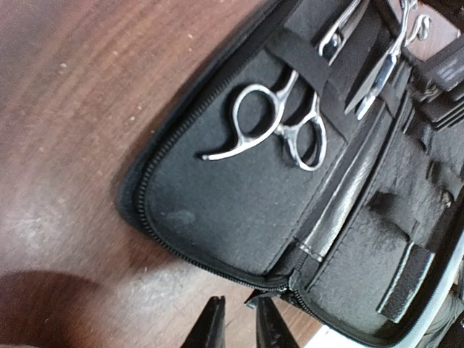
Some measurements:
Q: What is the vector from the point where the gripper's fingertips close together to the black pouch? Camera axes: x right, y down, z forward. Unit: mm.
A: (83, -11, 68)
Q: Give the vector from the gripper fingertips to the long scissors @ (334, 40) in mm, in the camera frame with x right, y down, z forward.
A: (56, -136, 26)
